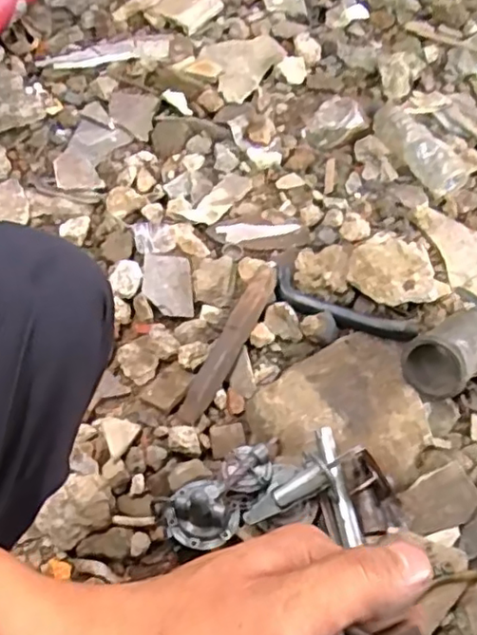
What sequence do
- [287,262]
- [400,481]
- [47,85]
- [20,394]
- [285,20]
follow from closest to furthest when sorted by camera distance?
[20,394], [400,481], [287,262], [47,85], [285,20]

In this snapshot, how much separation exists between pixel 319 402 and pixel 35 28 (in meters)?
0.789

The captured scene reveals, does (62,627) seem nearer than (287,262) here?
Yes

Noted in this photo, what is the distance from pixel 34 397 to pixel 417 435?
0.516 m

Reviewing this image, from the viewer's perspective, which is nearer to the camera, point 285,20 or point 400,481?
point 400,481

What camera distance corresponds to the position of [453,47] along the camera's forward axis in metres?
1.105

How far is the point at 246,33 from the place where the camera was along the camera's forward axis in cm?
107.8

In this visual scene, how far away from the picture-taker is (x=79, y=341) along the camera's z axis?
0.364m

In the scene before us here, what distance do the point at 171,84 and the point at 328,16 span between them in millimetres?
321

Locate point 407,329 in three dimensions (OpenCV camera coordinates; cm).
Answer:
(21.3, 1.7, 79.5)

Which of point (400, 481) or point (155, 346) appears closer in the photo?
point (400, 481)

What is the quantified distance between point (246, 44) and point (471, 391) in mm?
676

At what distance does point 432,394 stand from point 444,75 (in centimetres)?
60.0

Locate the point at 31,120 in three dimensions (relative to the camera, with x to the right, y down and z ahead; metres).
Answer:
(-0.310, -0.295, 0.948)

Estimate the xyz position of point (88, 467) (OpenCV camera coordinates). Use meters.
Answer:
(-0.169, 0.170, 0.695)

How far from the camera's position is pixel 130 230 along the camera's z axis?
0.876 meters

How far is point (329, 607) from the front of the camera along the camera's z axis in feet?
0.585

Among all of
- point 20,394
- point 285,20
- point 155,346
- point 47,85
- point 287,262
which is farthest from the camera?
point 285,20

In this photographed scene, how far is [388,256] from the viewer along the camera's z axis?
0.849m

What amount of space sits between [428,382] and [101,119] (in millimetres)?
623

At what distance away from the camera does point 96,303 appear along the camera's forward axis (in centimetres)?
36.9

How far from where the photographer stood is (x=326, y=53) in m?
1.070

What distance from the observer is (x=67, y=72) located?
1017 mm
